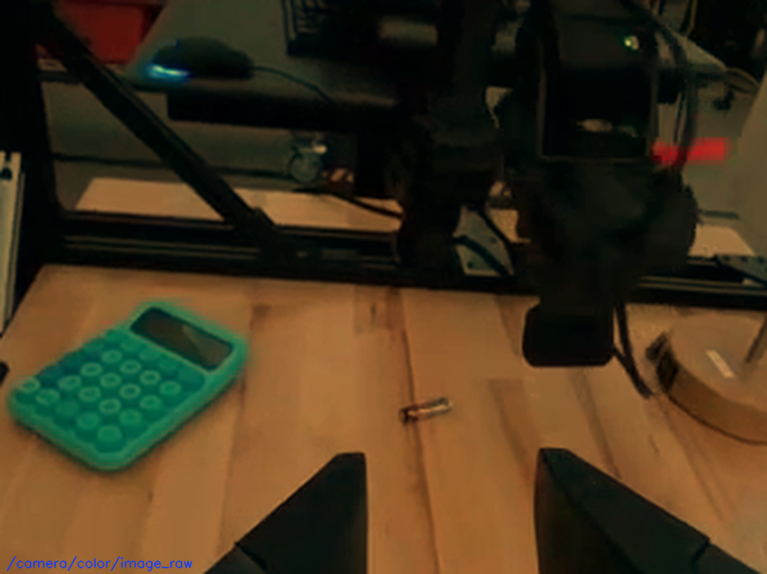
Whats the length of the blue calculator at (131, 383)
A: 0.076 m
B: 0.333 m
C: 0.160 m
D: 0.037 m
C
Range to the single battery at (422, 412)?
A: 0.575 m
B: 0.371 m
A
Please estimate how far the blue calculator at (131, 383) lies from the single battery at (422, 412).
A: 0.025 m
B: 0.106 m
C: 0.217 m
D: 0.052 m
C
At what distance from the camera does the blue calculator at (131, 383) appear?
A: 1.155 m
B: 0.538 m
B
